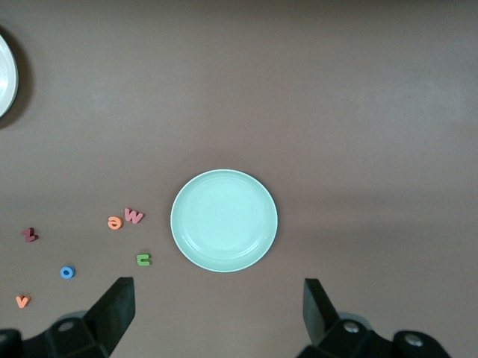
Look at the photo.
- For a 38cm opening, is the blue plate narrow enough? Yes or no?
= yes
